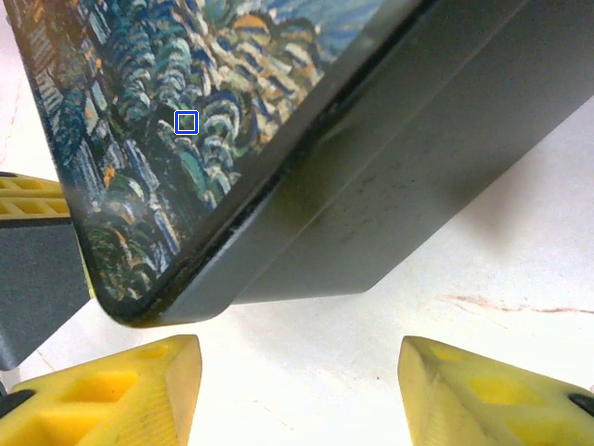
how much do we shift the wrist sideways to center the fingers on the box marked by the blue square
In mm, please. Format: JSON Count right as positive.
{"right_mm": -17}
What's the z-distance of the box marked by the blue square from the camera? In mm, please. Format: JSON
{"result_mm": 54}
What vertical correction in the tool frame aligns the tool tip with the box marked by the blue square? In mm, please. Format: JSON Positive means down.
{"down_mm": -61}
